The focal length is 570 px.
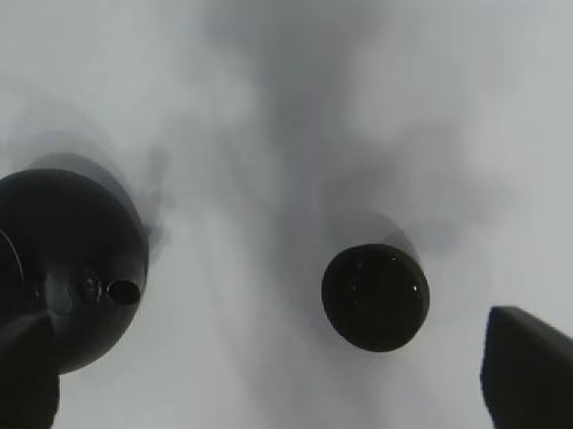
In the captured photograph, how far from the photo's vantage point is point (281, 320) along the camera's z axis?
320 millimetres

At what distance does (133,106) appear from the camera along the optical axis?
355 mm

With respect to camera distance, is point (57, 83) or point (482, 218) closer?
point (482, 218)

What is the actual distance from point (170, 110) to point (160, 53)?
3.6 cm

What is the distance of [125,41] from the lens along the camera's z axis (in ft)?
1.168

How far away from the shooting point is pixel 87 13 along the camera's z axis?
0.366m

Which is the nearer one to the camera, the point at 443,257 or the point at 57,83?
the point at 443,257

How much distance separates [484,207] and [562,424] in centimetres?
18.9

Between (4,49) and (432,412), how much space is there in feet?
1.178

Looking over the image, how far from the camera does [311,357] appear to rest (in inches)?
12.34

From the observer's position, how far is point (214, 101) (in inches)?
13.10

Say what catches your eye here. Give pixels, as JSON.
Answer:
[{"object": "cup", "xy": [374, 296]}, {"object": "kettle", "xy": [48, 262]}]

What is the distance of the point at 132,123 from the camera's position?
0.356m

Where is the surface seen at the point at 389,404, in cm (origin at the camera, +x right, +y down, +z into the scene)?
(5.2, 9.5, 29.7)

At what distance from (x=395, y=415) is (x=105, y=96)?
255mm

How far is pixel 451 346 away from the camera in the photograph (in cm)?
28.4

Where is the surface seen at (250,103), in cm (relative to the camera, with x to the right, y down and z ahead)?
(-2.0, -6.3, 32.4)

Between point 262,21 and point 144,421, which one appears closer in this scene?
point 262,21
